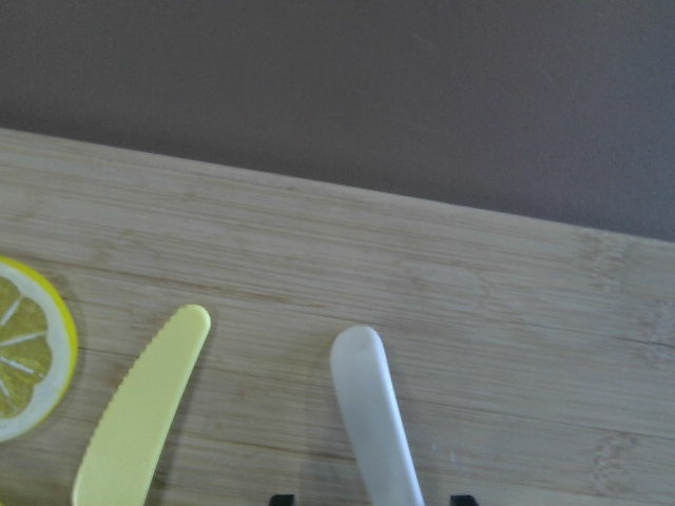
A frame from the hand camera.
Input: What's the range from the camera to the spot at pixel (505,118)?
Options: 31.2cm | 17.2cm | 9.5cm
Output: 17.2cm
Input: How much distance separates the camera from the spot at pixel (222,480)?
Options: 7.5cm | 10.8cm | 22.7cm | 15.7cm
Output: 15.7cm
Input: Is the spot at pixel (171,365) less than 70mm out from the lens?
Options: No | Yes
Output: No
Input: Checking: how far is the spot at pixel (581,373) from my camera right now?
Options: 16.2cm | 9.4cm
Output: 16.2cm
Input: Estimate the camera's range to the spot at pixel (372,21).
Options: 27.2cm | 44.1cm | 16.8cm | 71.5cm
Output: 16.8cm
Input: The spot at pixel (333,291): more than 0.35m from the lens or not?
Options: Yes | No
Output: No
